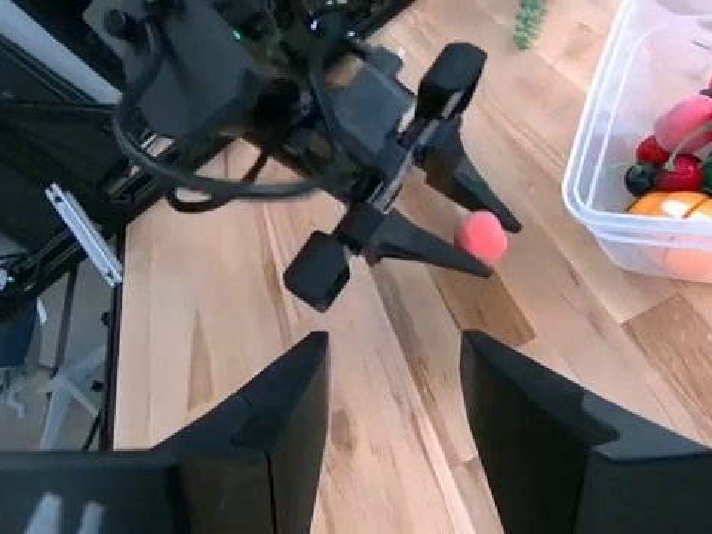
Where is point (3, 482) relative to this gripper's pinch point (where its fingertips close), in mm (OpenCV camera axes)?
(-37, -3, -74)

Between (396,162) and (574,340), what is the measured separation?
0.514 feet

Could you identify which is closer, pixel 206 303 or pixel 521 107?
pixel 521 107

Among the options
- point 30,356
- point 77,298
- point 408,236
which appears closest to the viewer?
point 408,236

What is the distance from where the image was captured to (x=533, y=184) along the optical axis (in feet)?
1.22

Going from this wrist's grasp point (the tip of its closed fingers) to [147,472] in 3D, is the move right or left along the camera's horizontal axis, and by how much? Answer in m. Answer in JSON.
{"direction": "left", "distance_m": 0.026}

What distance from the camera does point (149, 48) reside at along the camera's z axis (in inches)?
8.33

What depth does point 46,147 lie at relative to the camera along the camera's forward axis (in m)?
0.61

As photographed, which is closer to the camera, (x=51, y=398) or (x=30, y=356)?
(x=30, y=356)

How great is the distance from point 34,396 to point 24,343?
424mm

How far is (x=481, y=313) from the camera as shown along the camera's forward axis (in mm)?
342

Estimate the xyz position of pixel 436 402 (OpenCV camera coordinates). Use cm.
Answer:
(5.5, 9.2, 32.6)

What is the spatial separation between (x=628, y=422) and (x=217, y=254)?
1.714ft

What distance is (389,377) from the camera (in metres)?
0.35

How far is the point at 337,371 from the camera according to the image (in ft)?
1.25

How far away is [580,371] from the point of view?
0.29m

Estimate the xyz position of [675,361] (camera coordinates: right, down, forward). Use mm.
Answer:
(177, 52, 265)

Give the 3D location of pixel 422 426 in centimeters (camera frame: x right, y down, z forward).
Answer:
(4.4, 10.7, 32.3)

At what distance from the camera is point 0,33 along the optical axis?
286.2cm

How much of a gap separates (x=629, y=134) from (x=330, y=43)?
0.680ft

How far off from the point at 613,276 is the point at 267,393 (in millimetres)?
292

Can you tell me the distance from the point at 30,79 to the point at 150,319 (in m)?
3.19

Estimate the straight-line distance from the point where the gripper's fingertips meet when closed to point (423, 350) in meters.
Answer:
0.25

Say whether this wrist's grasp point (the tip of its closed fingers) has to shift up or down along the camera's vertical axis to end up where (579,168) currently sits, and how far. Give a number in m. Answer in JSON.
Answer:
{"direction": "up", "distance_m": 0.071}

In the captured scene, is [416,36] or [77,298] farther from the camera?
[77,298]

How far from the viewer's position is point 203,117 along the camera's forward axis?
8.22 inches

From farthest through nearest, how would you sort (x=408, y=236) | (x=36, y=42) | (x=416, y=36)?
1. (x=36, y=42)
2. (x=416, y=36)
3. (x=408, y=236)
